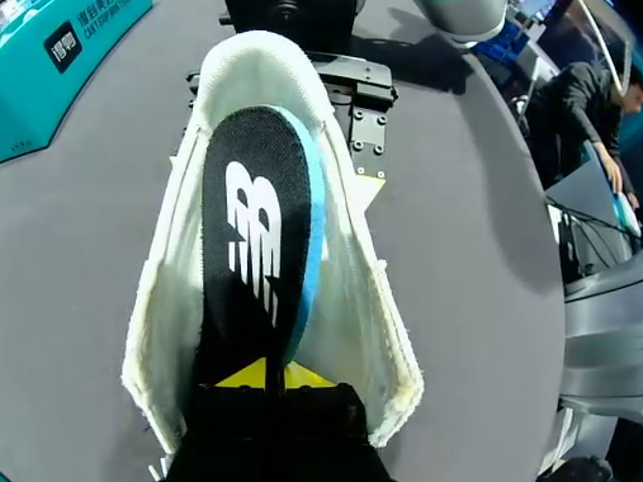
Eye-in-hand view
1. Find the depth of the spot at pixel [110, 64].
It's about 212 millimetres away.
2. What is the distance between the camera and the spot at pixel [221, 119]?
Its depth is about 94 millimetres.
3. If I'm looking through this camera, how far away is the spot at pixel [85, 260]?
The camera is 144 millimetres from the spot at pixel [85, 260].
